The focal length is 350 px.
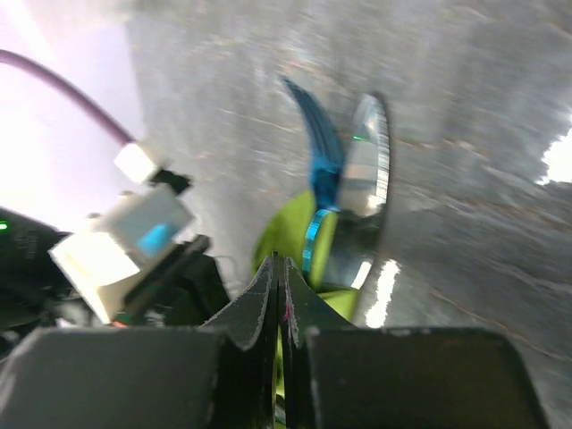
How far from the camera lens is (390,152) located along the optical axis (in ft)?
0.372

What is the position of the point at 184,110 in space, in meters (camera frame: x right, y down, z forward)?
(-0.094, -0.099, 0.327)

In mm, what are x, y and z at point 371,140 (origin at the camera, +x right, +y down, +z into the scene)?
(30, -26, 120)

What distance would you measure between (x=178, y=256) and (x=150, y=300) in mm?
35

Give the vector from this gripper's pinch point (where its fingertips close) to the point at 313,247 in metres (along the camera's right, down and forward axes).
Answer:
(0.015, -0.006, 0.011)

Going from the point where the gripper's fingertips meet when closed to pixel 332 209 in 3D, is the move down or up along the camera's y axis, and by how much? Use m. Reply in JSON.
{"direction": "up", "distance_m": 0.023}

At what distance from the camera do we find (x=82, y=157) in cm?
63.9

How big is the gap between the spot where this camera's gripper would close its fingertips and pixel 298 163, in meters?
0.049

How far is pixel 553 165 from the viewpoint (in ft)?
0.240

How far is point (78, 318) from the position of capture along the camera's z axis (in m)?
0.222

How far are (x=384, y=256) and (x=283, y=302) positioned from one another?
0.051 meters

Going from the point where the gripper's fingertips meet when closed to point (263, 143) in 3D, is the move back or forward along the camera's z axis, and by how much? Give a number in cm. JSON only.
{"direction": "forward", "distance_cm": 4.7}

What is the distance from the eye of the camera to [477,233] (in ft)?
0.306

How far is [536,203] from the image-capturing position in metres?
0.078

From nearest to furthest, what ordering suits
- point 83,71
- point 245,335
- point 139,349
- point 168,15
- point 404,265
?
point 139,349, point 245,335, point 404,265, point 168,15, point 83,71

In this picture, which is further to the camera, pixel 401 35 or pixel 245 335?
pixel 401 35

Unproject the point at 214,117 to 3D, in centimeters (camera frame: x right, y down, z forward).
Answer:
(-5.2, -7.2, 25.7)

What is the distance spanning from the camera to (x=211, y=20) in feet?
0.702

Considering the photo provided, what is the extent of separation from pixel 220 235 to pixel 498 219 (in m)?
0.270

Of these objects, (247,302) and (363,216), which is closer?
(247,302)

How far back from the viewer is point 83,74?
1.873ft

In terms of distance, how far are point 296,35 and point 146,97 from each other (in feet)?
1.392

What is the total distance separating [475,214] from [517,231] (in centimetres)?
1.1

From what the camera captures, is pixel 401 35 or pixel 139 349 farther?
pixel 401 35

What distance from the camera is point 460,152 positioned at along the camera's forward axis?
0.091 metres

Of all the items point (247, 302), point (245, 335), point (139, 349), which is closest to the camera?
point (139, 349)

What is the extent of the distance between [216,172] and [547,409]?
251 millimetres
